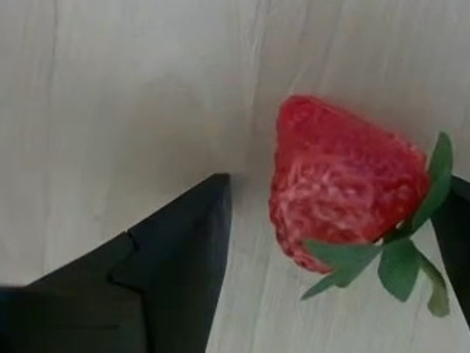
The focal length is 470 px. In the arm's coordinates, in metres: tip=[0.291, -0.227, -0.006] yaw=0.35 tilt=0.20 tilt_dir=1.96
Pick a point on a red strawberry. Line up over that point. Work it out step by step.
Red strawberry: at (339, 201)
Where the gripper would land: (320, 193)
Error right in the image ≈ 0.001 m
Error up in the image ≈ 0.007 m
Image right, in the arm's axes = (cos(yaw), sin(yaw)) = (cos(0.35), sin(0.35)) = (0.939, 0.343)
Image up, in the arm's axes = (-sin(yaw), cos(yaw)) = (-0.343, 0.939)
Move = error right * image right + error up * image up = 0.001 * (0.939, 0.343) + 0.007 * (-0.343, 0.939) = (-0.001, 0.007) m
New position = tip + move = (0.291, -0.227) + (-0.001, 0.007) = (0.290, -0.220) m
Length of the move = sqrt((-0.001)^2 + 0.007^2) = 0.007 m
Lined up before moving (within 0.02 m)? 0.007 < 0.02, so yes
